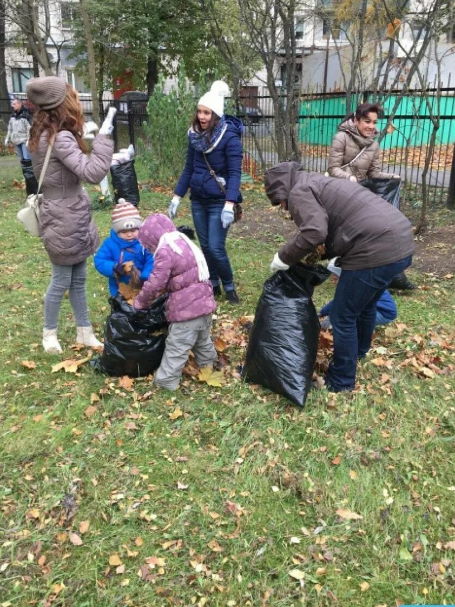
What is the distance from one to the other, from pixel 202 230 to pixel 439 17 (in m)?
4.28

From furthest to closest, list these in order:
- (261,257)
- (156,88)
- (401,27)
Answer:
(156,88)
(401,27)
(261,257)

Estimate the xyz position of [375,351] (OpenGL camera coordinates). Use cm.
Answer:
(107, -35, -376)

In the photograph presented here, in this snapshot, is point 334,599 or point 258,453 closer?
point 334,599

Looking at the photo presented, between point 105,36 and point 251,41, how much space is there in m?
13.3

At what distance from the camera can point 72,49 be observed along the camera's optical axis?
75.3ft

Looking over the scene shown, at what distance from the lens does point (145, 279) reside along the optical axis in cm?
356

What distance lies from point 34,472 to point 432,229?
19.3 feet

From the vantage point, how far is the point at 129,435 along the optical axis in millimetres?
2900

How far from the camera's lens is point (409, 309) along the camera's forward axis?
454 cm

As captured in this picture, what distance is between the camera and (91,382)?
3.36 meters

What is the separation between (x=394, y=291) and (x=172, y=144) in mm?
6671

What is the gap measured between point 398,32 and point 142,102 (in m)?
10.7

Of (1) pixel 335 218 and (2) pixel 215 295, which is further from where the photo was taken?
(2) pixel 215 295

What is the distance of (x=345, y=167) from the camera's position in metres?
4.73

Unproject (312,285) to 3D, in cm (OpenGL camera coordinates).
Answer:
(53, 11, -324)

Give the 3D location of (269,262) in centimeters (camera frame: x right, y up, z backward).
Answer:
(47, 47, -590)

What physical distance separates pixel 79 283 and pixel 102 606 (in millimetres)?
2092

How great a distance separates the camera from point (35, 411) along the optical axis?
312 centimetres

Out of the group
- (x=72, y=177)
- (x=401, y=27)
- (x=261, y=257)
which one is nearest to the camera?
(x=72, y=177)

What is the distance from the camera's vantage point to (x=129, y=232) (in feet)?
11.3

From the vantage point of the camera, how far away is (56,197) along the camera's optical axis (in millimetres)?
3208

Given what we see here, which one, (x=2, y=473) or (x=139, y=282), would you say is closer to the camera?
(x=2, y=473)
